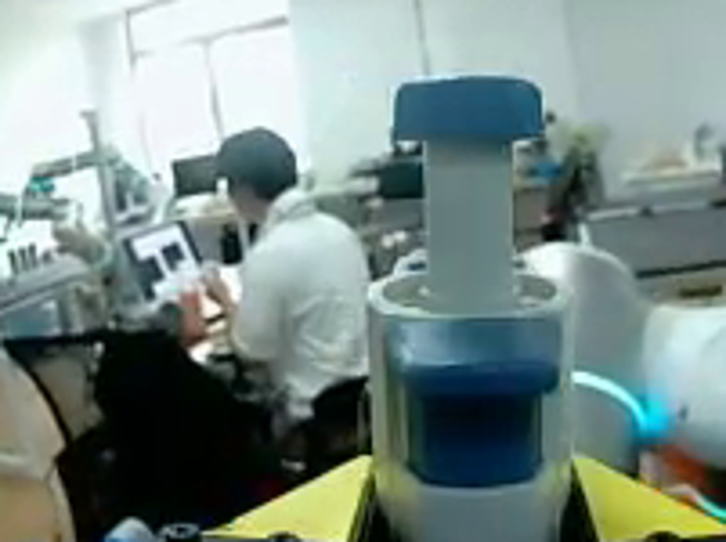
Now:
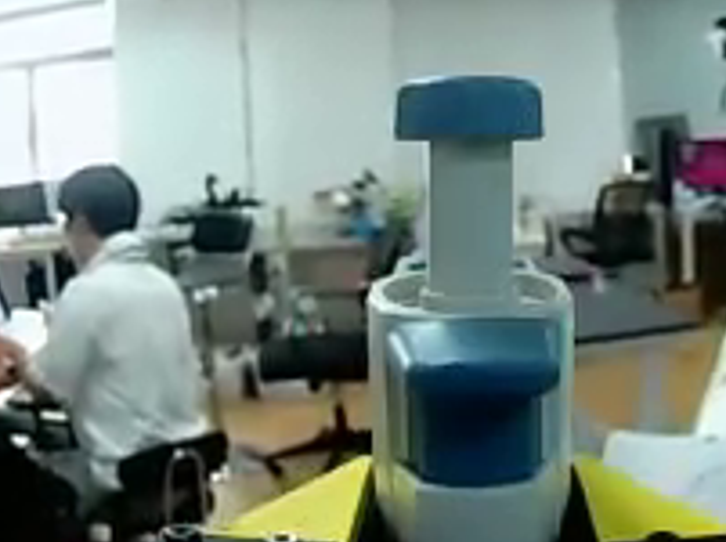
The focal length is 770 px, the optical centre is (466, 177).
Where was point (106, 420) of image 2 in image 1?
[296, 366]
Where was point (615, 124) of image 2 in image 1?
out of view
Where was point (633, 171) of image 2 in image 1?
out of view
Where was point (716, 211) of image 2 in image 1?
out of view
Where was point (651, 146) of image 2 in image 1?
out of view
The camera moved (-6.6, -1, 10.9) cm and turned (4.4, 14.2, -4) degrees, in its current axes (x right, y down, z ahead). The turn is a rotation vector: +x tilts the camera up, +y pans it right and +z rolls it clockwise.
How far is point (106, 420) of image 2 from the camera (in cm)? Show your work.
Match in image 1: (296, 366)
Lens distortion: too large to triangulate
Depth by eye ≈ 160.2 cm
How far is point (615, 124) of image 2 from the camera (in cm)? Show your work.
Match in image 1: out of view, so can't triangulate
Depth by eye ≈ 527.9 cm
